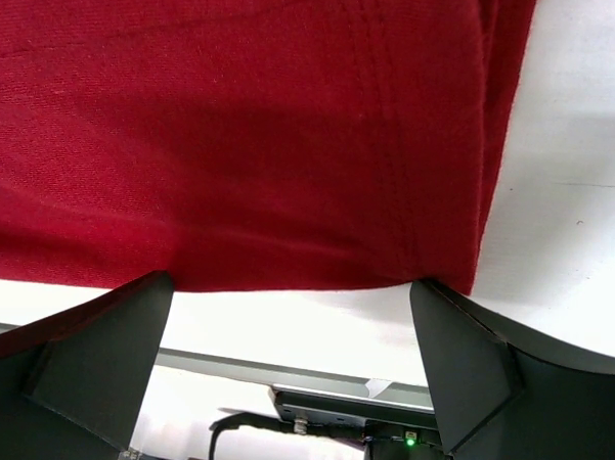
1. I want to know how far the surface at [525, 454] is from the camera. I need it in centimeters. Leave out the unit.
7.4
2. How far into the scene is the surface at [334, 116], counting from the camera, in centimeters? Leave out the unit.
9.7
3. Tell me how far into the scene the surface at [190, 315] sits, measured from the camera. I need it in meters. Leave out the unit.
0.215
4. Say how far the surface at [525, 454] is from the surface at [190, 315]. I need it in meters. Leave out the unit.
0.176
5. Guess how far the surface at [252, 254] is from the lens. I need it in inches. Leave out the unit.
5.8
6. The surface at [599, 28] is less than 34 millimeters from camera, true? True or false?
false
